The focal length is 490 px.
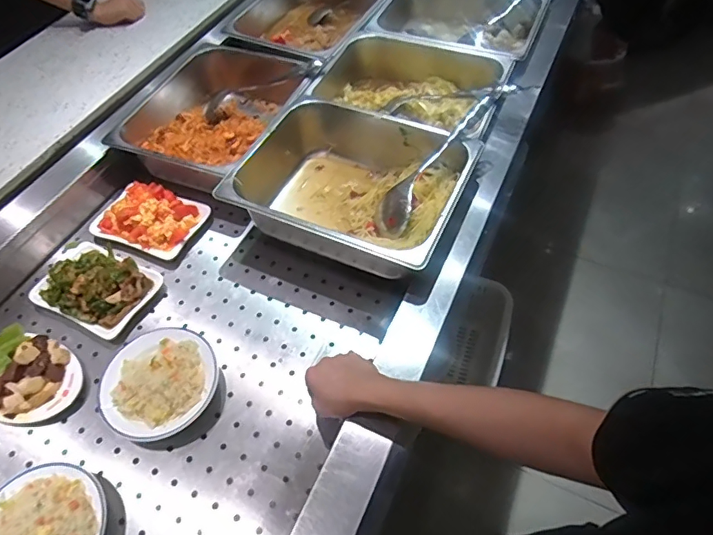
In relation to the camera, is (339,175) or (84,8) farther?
(84,8)

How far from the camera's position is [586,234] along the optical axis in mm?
1747

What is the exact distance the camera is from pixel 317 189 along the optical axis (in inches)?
33.32

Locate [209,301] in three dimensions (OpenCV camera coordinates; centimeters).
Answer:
(-22.0, 5.1, 72.7)

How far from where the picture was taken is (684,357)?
157.7 centimetres

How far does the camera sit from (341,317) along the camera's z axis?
701mm

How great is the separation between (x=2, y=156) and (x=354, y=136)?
57.6 cm

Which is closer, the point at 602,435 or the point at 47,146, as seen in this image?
the point at 602,435

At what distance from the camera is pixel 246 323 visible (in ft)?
2.32

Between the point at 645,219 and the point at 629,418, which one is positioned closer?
the point at 629,418

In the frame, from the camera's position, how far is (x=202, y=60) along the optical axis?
3.067ft

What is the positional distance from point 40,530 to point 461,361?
0.81 m

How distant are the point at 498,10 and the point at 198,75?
2.113ft

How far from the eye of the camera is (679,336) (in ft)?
5.25

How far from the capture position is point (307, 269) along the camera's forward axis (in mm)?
756

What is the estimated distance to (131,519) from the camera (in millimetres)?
562

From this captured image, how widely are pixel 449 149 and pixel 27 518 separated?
0.71 meters

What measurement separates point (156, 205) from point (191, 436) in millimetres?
369

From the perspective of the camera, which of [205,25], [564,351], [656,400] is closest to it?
[656,400]

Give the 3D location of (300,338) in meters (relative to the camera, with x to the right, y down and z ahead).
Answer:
(-0.078, 0.100, 0.682)

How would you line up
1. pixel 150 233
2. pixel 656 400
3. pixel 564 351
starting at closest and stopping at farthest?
pixel 656 400, pixel 150 233, pixel 564 351

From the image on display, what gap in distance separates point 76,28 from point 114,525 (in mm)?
967

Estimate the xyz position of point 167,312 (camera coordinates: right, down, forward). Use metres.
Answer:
(-0.277, 0.066, 0.714)
